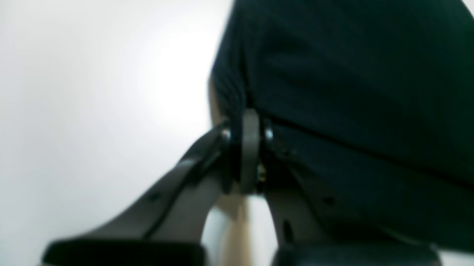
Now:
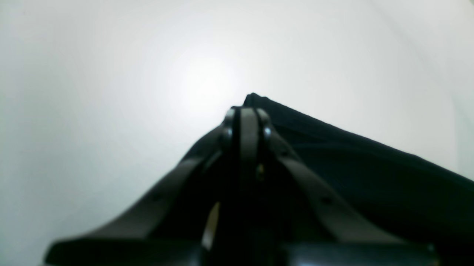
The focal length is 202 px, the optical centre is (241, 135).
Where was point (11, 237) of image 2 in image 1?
out of view
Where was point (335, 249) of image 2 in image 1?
on the gripper
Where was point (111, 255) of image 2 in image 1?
on the gripper
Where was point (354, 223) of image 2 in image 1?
on the gripper
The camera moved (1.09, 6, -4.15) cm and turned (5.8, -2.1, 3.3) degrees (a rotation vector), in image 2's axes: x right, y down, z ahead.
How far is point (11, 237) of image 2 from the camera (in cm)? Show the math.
In image 1: out of view, so can't triangulate
Depth by eye ≈ 14.5 cm
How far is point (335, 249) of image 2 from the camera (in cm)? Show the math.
In image 1: it moves with the camera, so can't triangulate
Depth by eye ≈ 3.9 cm
